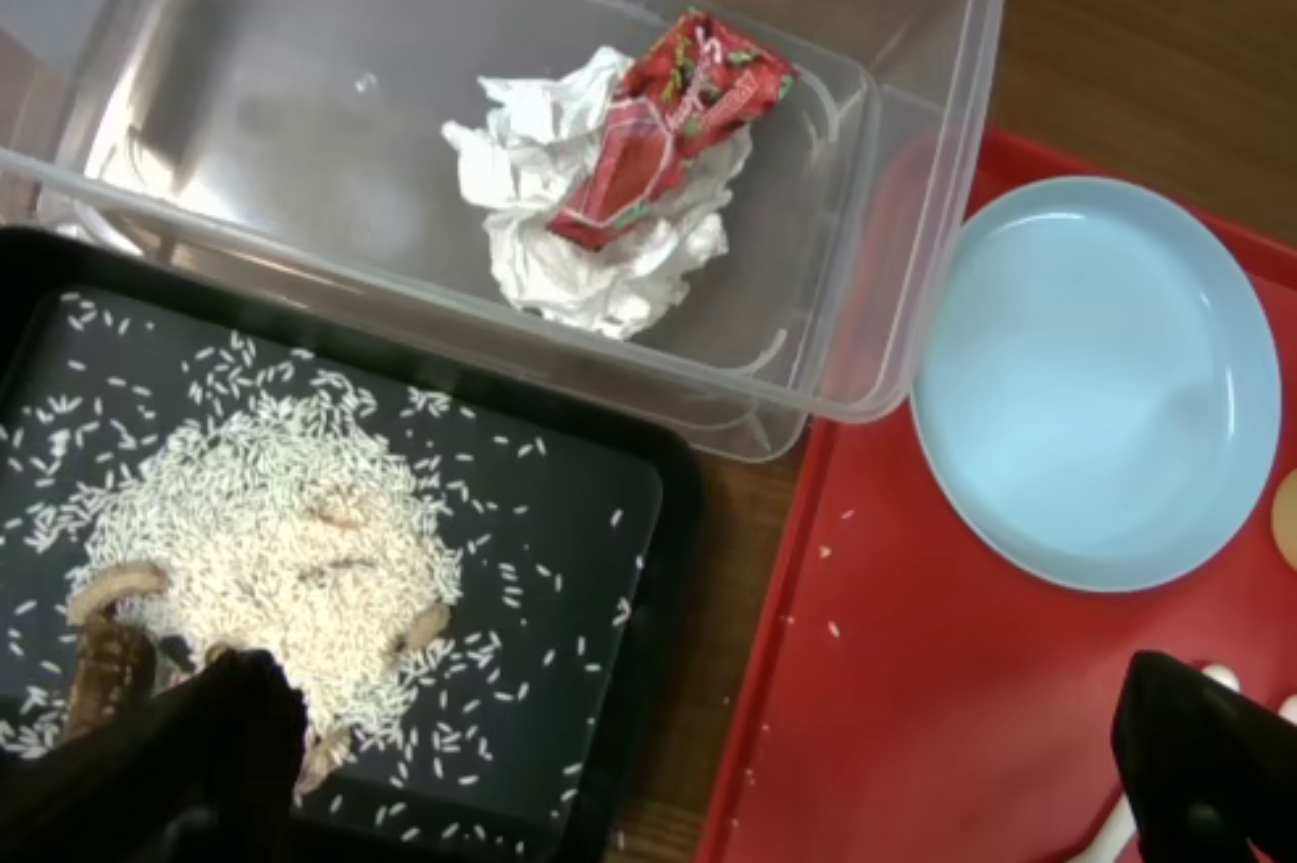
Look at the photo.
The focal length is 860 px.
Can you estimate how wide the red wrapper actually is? About 1.6 in.
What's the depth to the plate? About 15.5 in.
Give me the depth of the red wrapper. About 13.8 in.
